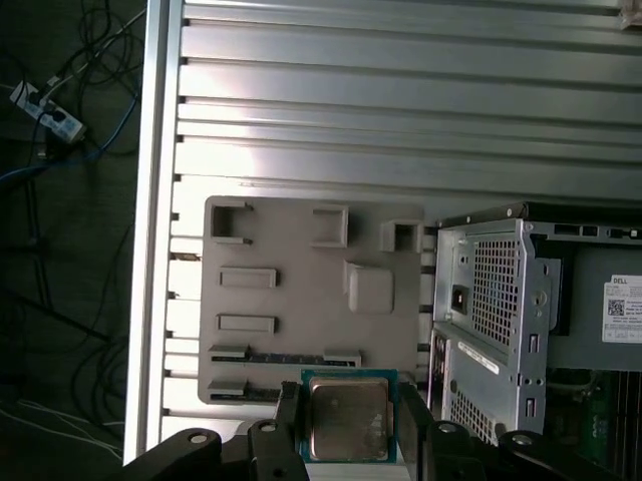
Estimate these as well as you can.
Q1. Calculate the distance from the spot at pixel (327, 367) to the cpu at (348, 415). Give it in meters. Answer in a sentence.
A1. They're about 0.232 m apart.

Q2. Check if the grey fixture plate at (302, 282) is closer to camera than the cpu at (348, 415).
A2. no

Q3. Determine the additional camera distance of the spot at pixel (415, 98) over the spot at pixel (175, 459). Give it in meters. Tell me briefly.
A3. Roughly 0.312 m farther from the camera.

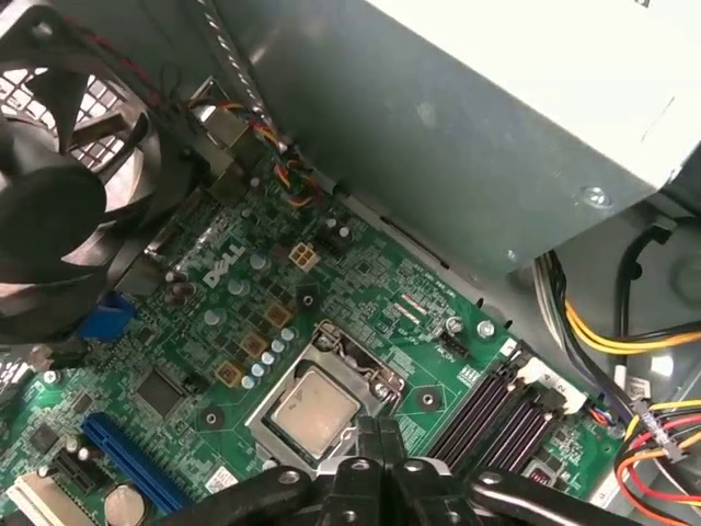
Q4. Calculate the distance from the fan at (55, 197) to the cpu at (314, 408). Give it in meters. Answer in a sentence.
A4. They're about 0.135 m apart.

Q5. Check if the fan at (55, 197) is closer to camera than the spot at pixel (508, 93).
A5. no

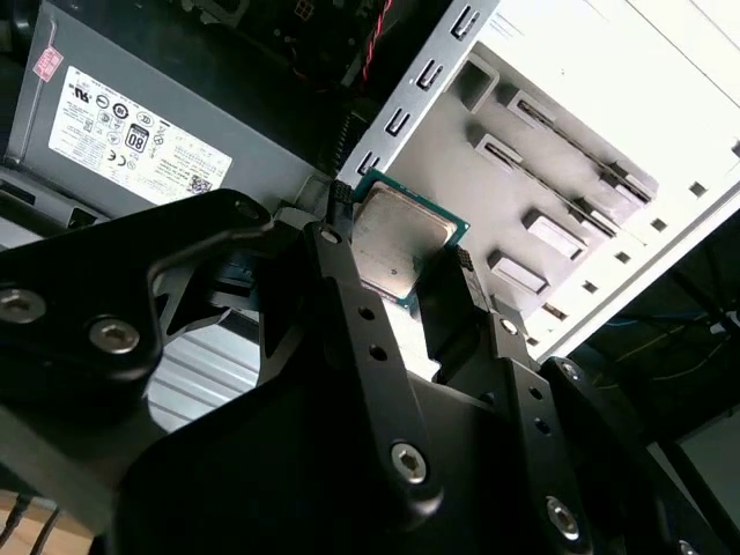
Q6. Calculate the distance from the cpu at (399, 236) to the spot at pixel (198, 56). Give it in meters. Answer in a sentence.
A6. They're about 0.173 m apart.

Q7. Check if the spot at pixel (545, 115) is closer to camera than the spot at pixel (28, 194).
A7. no

